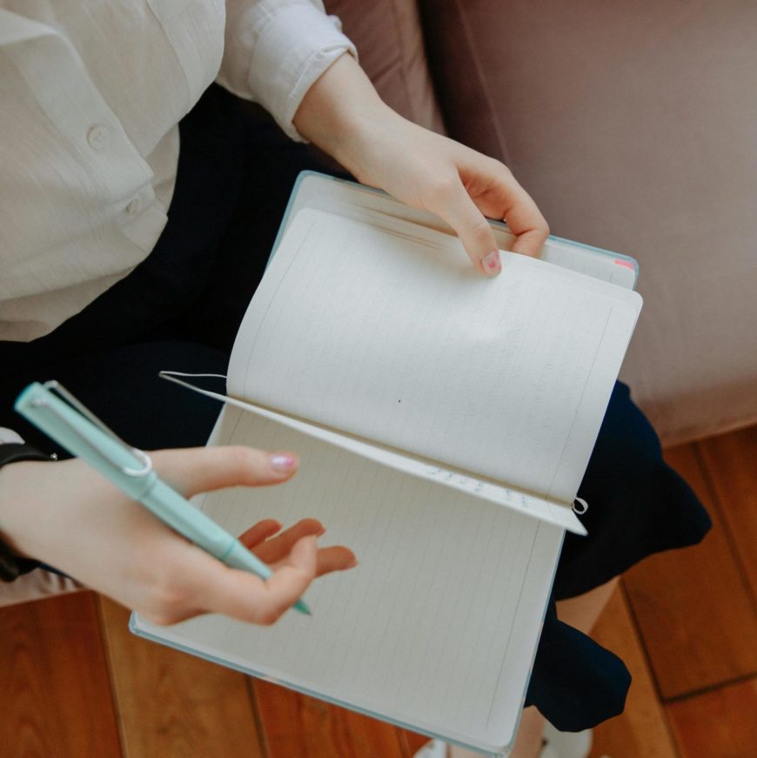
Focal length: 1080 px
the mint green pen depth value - 41.1 centimeters
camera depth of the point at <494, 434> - 53.8 centimeters
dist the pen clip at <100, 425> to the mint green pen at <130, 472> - 2.2 centimeters
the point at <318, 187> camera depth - 61.5 centimeters
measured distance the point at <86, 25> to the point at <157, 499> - 25.0 centimeters
